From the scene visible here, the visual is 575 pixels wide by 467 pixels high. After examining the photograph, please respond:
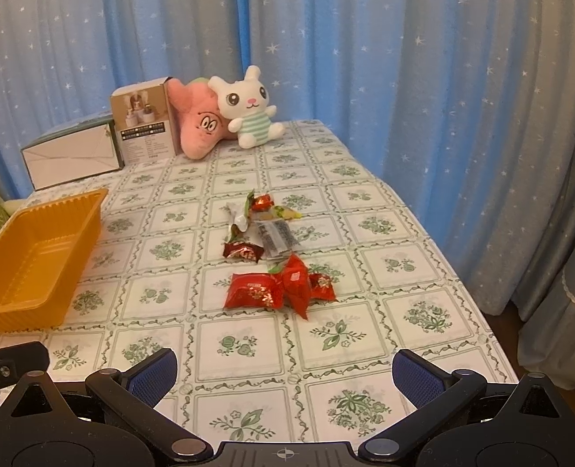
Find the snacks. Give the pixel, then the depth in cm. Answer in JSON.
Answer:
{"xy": [295, 281], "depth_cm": 33.7}

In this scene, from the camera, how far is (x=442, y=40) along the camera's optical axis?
73.3 centimetres

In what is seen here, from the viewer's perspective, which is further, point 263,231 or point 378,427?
point 263,231

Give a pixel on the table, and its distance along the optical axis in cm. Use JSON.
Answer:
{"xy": [396, 321], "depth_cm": 32.9}

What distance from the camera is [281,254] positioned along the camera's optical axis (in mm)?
404

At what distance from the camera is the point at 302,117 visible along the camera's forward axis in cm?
92.2

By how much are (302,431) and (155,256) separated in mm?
314

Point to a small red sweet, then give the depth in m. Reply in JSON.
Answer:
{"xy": [323, 286], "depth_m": 0.356}

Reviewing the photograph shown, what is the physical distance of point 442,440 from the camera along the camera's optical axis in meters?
0.05

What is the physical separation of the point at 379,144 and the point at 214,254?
0.75 m

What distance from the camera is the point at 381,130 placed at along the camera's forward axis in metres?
0.97

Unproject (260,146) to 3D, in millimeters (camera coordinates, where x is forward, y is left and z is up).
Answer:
(747, 62, 201)

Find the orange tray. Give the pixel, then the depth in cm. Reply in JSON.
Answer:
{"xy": [30, 258], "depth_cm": 45.6}

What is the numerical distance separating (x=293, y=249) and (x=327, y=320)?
0.421 feet

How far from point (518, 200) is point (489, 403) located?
3.857 feet

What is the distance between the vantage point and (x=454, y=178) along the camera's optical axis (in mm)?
1031

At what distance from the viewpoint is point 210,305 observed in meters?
0.36

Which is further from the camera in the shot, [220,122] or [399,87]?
[399,87]

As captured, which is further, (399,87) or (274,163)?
(399,87)

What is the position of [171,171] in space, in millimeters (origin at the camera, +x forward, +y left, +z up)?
(667, 245, 135)

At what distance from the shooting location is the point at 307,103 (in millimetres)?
903
